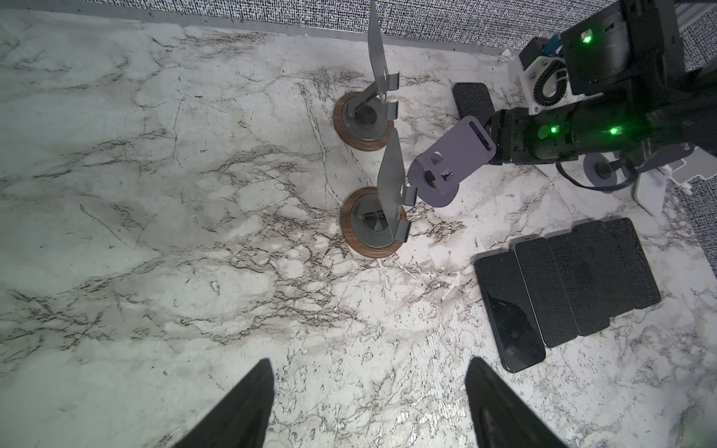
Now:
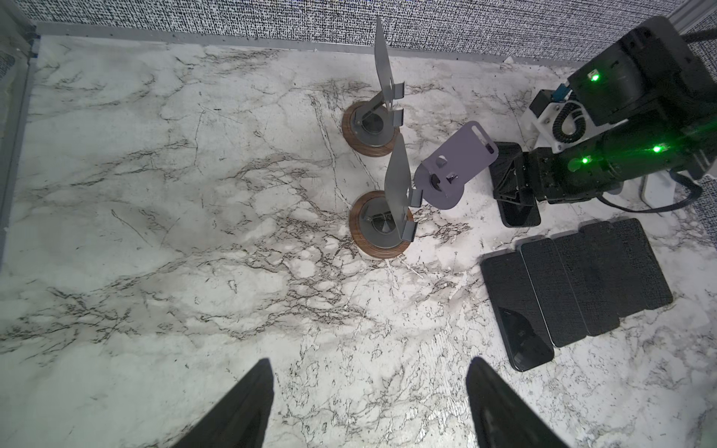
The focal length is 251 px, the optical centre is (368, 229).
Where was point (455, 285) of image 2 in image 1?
[448, 285]
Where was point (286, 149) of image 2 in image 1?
[274, 141]
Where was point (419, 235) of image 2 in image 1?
[413, 234]
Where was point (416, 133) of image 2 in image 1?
[411, 127]
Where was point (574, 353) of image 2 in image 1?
[565, 353]
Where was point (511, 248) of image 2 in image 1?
[505, 247]
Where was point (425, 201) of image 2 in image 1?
[419, 198]
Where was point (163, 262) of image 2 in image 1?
[138, 262]
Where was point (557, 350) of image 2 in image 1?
[548, 350]
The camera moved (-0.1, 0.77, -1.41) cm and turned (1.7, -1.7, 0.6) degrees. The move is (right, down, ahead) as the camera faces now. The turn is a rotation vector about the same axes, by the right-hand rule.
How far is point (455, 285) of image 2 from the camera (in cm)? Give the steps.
Match in image 1: (448, 285)
Lens distortion: small
Without the rotation = (448, 285) rotated by (-1.7, 1.7, -0.6) degrees = (458, 293)
Disparity in y = 293 − 285 = 8 px, too small to triangulate
Estimated depth ≈ 35.7 cm
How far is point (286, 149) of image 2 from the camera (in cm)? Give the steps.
Match in image 1: (274, 141)
Lens distortion: small
Without the rotation = (274, 141) rotated by (-1.7, 1.7, -0.6) degrees = (282, 151)
Disparity in x = 282 − 286 = -4 px, too small to triangulate
Estimated depth ≈ 35.7 cm
